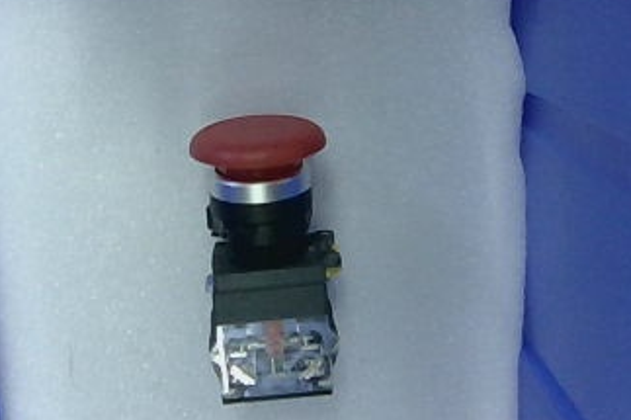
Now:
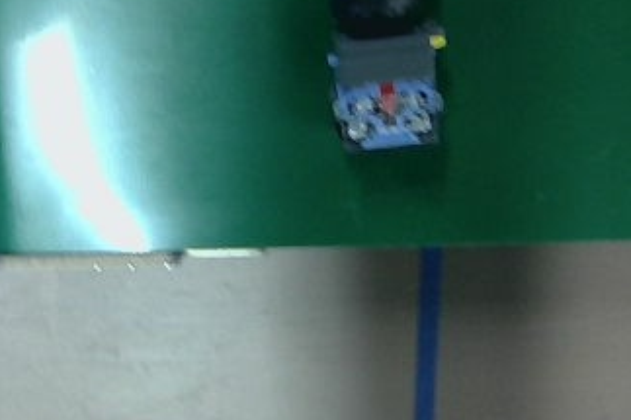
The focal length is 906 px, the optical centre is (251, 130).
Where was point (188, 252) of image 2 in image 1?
out of view
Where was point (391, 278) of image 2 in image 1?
out of view
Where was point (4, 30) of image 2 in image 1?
out of view
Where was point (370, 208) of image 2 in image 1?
out of view
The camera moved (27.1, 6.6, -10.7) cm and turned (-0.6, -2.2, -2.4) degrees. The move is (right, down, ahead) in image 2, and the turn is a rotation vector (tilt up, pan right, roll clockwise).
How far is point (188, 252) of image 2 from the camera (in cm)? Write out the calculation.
Same point in image 1: out of view, so can't triangulate
Depth by eye ≈ 35.9 cm
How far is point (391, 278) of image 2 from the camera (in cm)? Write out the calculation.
Same point in image 1: out of view, so can't triangulate
Depth by eye ≈ 42.9 cm
